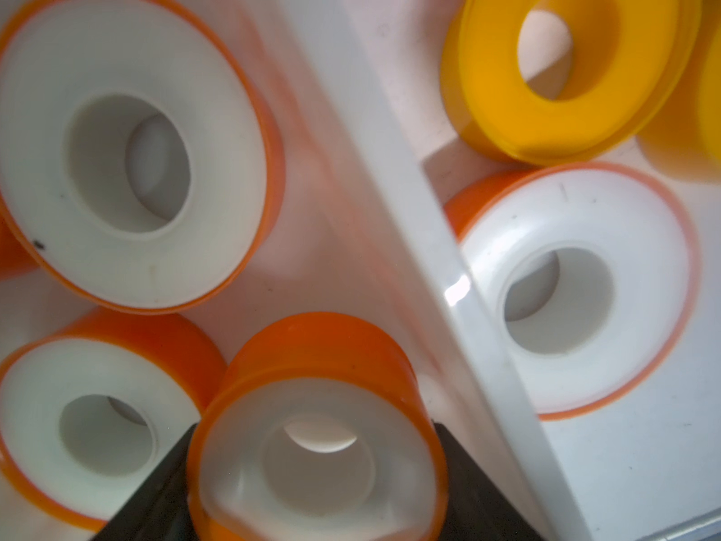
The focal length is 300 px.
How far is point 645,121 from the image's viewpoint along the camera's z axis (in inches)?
3.40

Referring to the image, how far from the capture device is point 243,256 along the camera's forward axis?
2.93 inches

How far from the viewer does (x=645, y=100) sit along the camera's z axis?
0.283 feet

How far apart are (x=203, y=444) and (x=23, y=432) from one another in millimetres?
73

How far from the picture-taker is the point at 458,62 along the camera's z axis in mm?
79

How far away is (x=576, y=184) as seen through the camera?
83mm

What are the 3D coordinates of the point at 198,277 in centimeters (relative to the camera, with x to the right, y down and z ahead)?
(-4.2, 0.2, 7.5)

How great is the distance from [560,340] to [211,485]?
0.107 m

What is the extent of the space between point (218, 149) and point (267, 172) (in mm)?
12

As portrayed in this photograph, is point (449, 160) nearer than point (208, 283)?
No

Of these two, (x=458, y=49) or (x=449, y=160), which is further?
(x=449, y=160)

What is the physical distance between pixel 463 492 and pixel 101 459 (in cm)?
10.8

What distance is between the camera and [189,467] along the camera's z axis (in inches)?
2.87

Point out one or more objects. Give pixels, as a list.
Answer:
- flat-lying roll (88, 421)
- orange-rimmed roll (312, 365)
- box wall (416, 224)

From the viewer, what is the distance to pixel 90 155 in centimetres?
7.2

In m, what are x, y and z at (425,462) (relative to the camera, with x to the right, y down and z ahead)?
(0.014, 0.040, 0.070)

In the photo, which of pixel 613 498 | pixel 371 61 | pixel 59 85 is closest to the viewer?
pixel 59 85

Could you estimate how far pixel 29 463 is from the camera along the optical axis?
86 millimetres
